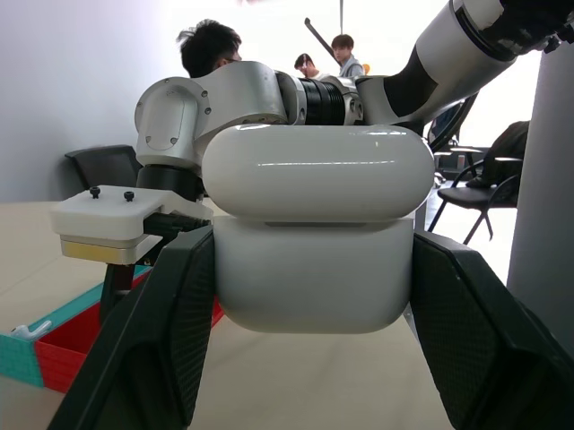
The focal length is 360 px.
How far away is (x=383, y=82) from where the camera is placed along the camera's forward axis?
1.071ft

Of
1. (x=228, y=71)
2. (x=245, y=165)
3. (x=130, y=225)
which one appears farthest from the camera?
(x=228, y=71)

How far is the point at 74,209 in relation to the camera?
0.595ft

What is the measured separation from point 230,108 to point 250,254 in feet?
0.608

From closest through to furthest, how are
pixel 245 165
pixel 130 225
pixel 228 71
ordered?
pixel 245 165
pixel 130 225
pixel 228 71

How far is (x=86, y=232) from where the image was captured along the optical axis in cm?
18.1

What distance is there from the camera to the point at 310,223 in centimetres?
8.5

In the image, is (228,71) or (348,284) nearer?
(348,284)

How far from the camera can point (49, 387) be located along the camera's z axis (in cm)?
23.1

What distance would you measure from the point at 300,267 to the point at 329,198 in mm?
19

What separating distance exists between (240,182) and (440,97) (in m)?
0.271

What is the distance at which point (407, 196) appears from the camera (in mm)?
78

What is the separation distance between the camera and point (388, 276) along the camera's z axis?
0.276 feet

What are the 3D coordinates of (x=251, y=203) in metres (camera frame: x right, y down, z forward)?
(-0.008, -0.003, 0.079)

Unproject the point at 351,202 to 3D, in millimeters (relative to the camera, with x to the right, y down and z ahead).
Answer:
(14, -3, 78)

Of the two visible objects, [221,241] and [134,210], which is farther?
[134,210]

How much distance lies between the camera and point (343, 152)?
0.254ft

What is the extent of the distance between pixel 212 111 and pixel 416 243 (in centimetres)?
20.0

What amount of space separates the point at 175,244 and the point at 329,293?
3.8 centimetres

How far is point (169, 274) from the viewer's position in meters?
0.069

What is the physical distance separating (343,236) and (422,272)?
0.022m

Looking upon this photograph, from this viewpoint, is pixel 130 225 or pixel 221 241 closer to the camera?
pixel 221 241

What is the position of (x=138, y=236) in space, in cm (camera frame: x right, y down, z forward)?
(-7.9, 1.1, 19.0)
